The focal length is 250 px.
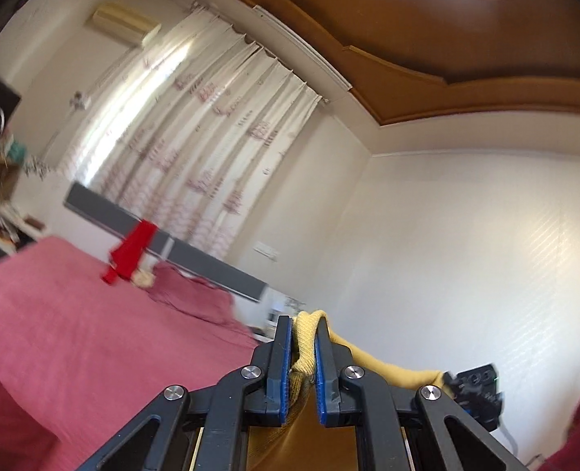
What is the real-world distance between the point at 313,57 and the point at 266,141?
0.980 metres

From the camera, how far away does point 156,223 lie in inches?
71.33

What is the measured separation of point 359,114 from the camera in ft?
8.051

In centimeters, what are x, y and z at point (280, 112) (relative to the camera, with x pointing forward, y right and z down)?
(224.0, -10.1, -119.4)

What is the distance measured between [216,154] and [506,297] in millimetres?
2402

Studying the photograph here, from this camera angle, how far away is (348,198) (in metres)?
2.825

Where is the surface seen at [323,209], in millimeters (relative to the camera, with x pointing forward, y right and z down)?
(2663, 351, -273)

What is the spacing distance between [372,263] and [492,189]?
1237 millimetres

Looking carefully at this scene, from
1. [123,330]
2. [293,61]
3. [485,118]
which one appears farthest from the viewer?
[293,61]

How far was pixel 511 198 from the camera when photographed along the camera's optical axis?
131.5 cm

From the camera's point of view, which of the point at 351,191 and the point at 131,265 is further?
the point at 351,191

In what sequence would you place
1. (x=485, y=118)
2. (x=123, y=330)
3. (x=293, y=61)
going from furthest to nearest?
(x=293, y=61), (x=485, y=118), (x=123, y=330)

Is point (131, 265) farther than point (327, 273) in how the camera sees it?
No

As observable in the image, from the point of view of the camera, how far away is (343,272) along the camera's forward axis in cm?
236.0

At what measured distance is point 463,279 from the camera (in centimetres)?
140.6

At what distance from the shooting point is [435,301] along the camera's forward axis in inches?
59.29

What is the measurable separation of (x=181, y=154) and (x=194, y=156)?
0.360ft

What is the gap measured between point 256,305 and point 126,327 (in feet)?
4.671

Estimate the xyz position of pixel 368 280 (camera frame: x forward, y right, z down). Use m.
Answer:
(2.078, 0.673, 0.379)

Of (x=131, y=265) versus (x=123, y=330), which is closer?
(x=123, y=330)

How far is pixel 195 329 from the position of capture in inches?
56.07

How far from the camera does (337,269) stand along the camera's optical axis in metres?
2.433

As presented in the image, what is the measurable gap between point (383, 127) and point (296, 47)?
1.253 meters
